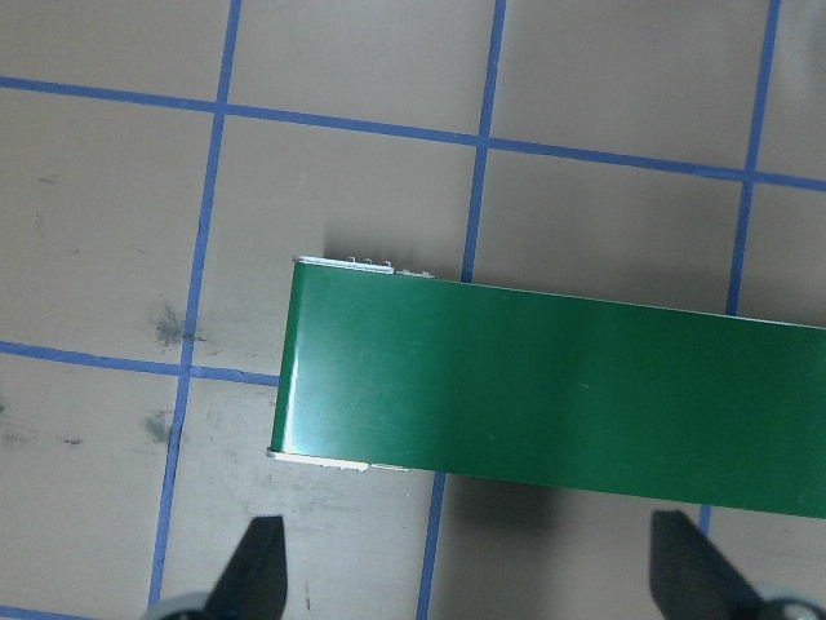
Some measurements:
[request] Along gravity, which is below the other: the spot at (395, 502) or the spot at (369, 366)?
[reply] The spot at (395, 502).
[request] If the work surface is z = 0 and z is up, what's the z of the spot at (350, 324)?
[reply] 7.0 cm.
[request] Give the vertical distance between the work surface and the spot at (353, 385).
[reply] 7.1 cm.
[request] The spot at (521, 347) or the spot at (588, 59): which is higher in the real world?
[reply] The spot at (521, 347).
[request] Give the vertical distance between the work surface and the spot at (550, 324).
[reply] 7.1 cm.
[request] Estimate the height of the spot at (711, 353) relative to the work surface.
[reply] 7.3 cm.
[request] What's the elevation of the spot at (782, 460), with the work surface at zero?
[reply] 7.4 cm.
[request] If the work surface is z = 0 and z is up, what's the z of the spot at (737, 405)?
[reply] 7.3 cm.
